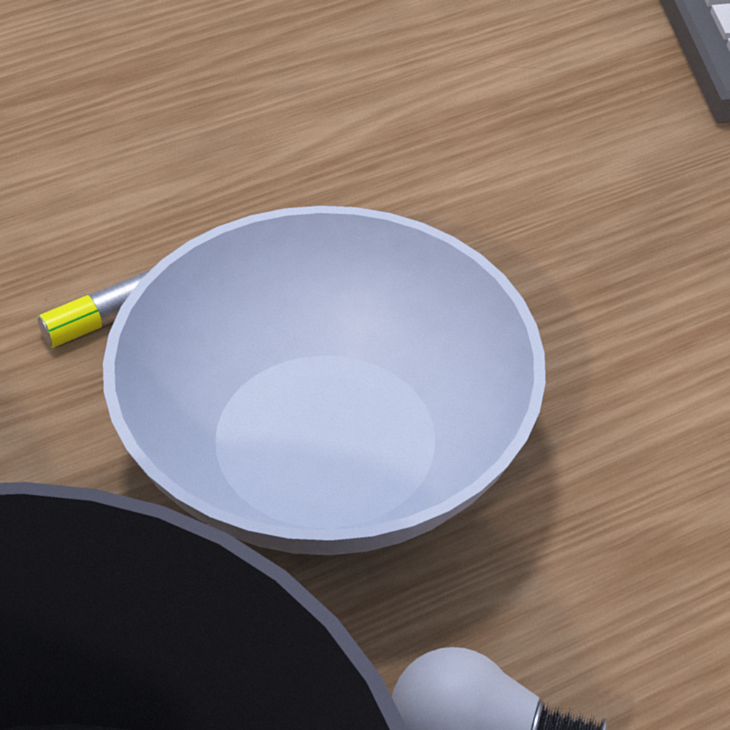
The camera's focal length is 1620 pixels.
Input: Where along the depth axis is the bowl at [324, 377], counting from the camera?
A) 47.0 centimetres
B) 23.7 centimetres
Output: A)
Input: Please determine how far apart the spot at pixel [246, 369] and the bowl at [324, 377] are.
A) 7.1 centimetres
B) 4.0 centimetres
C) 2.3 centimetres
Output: C)
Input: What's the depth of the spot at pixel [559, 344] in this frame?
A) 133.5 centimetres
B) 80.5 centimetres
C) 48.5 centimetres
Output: C)
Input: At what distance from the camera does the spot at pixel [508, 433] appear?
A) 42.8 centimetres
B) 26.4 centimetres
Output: A)
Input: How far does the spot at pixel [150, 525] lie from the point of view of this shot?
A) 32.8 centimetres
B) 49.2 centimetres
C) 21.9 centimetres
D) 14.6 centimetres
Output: A)
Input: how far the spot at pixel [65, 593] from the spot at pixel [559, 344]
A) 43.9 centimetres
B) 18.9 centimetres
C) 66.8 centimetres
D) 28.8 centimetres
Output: B)
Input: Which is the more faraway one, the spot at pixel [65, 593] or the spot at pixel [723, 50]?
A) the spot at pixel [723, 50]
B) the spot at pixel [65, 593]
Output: A)
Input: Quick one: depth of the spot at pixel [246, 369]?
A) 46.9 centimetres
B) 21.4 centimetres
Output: A)
